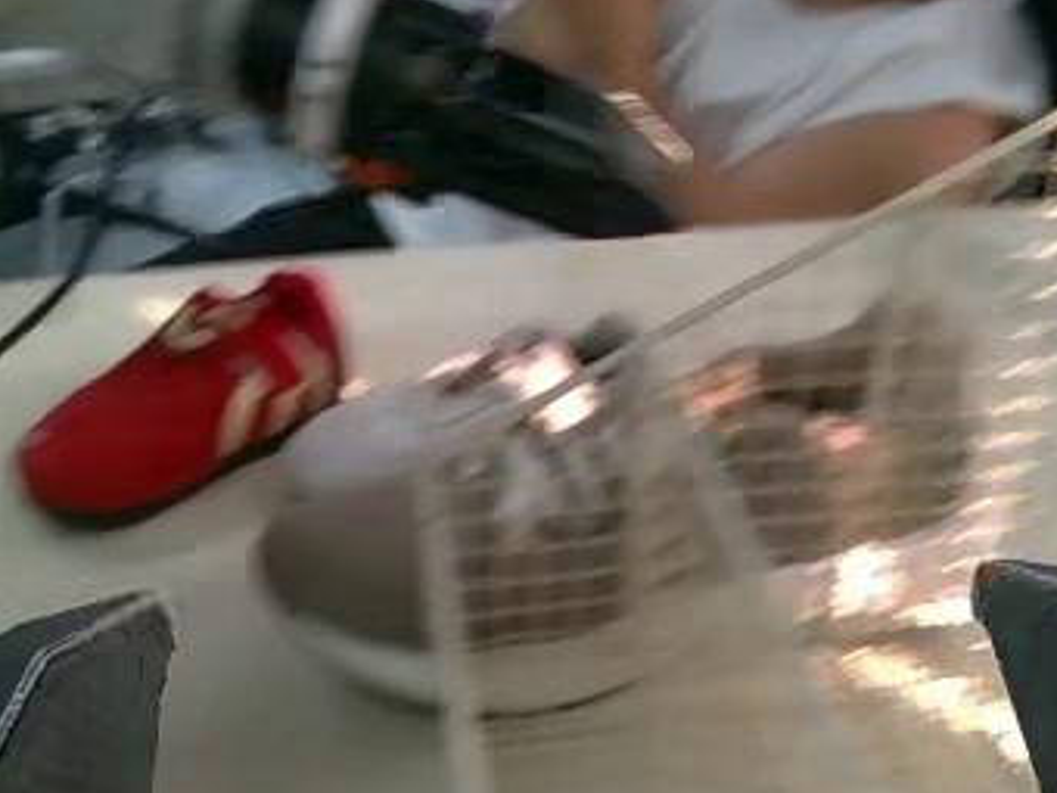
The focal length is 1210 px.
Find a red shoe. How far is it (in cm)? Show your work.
Pixel: (234, 371)
Endpoints: (49, 509), (328, 300)
Span in pixels = √((328 − 49)² + (509 − 300)²) = 349 px
Physical span ≈ 15.7 cm
Depth = focal length × physical span ÷ span in pixels = 1210 × 15.7 ÷ 349 = 54.4 cm
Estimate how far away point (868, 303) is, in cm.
33.4
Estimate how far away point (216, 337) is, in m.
0.52
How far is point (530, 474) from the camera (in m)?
0.39
